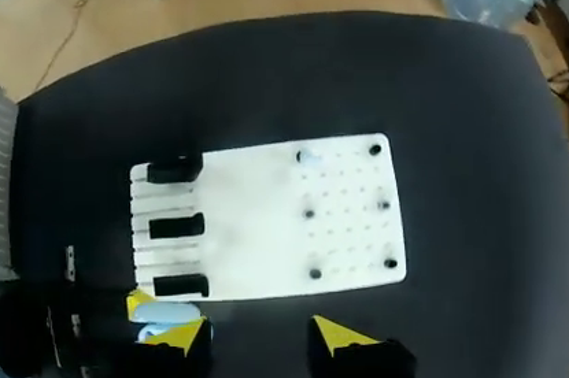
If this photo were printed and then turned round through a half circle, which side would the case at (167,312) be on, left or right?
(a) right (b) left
(a) right
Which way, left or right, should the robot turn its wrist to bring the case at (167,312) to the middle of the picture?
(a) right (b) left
(b) left
